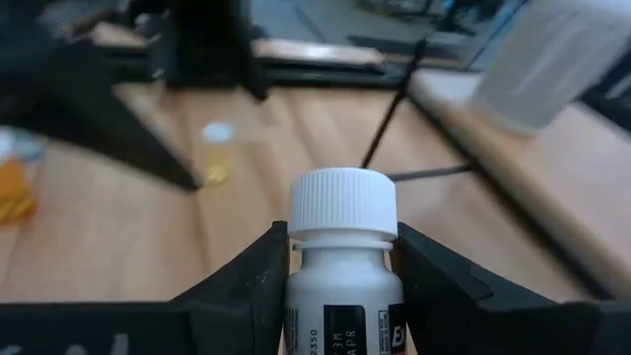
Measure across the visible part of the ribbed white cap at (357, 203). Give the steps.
Physical size: about 3.0 cm
Edges: (291, 203), (396, 204)
Size in the image = sqrt((396 - 291)^2 + (204 - 203)^2) = 105 px
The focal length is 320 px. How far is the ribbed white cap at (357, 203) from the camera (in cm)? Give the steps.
Distance = focal length * physical size / size in the image = 320 * 3.0 / 105 = 9.1 cm
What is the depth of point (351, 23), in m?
3.474
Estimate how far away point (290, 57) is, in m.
0.559
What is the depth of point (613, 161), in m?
0.258
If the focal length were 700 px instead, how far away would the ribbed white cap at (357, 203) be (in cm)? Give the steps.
Distance = focal length * physical size / size in the image = 700 * 3.0 / 105 = 20.0 cm
